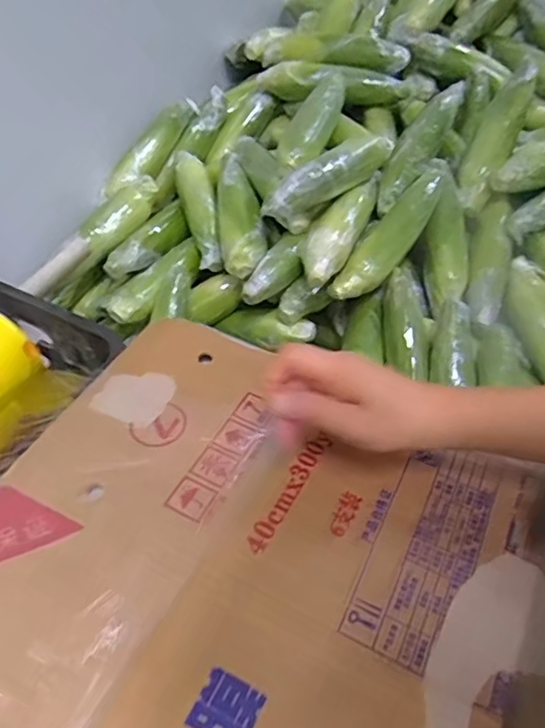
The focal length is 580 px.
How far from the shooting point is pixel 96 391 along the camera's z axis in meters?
0.487

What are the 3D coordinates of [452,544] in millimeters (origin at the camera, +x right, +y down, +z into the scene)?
(123, 123, 399)

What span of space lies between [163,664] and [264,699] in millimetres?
61

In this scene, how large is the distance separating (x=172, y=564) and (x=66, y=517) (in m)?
0.085

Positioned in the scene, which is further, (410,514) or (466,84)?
(466,84)

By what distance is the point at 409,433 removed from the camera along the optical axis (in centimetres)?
38.4

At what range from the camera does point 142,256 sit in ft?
2.887

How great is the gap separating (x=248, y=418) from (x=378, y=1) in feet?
2.947

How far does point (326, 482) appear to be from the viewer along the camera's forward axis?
0.429 m

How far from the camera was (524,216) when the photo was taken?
819 mm

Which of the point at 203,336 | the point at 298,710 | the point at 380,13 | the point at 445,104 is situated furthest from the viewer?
the point at 380,13

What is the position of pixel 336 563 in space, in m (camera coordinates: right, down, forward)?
(0.042, 0.132, 0.387)

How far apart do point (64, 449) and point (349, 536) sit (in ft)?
0.724

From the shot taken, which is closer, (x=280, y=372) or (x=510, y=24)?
(x=280, y=372)

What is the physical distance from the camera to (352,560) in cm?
38.8

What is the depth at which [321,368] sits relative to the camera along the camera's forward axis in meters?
0.390

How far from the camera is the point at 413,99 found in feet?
3.195

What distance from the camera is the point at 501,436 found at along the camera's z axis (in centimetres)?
38.1

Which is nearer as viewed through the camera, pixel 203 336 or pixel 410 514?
pixel 410 514

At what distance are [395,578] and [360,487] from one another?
0.070m

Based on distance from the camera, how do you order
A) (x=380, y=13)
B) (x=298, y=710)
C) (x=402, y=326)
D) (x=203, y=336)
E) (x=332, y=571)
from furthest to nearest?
(x=380, y=13), (x=402, y=326), (x=203, y=336), (x=332, y=571), (x=298, y=710)

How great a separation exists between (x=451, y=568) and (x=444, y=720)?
9.0 cm

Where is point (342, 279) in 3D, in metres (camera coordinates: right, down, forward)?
(0.092, -0.111, 0.768)
